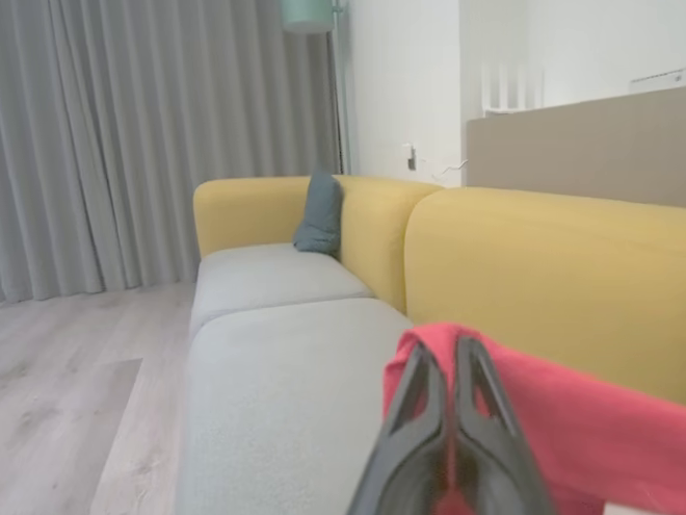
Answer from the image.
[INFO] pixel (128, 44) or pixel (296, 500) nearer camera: pixel (296, 500)
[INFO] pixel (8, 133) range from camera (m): 3.26
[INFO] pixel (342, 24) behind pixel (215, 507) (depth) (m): 2.58
